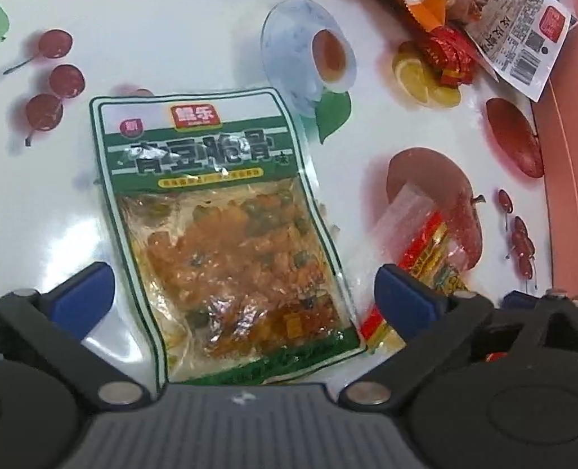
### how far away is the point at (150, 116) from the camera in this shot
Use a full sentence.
Relative to the camera, the point at (150, 116) sits at a depth of 185mm.

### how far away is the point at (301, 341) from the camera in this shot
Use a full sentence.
Relative to the camera, the point at (301, 341) sits at a depth of 175mm.

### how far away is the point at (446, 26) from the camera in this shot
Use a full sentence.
Relative to the camera, the point at (446, 26) sits at a depth of 322mm.

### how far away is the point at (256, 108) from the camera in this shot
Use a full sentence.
Relative to the camera, the point at (256, 108) sits at a depth of 216mm.

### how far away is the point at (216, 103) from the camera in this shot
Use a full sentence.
Relative to the camera, the point at (216, 103) sits at a depth of 206mm.

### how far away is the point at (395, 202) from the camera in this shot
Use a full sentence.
Relative to the camera, the point at (395, 202) sits at a depth of 238mm.

